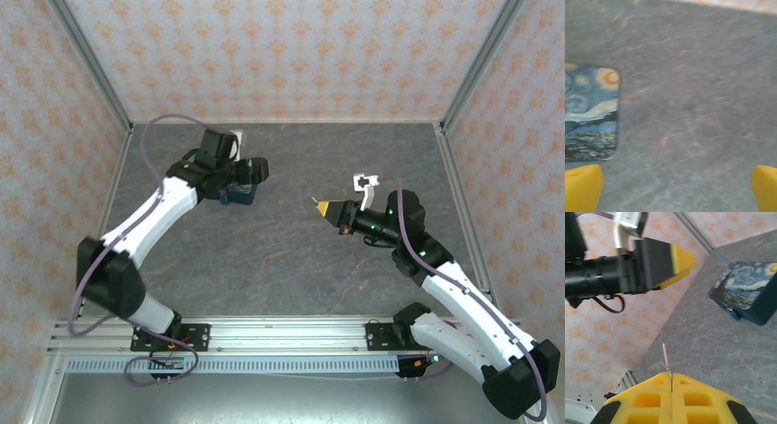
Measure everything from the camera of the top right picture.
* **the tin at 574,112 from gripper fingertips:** 7 in
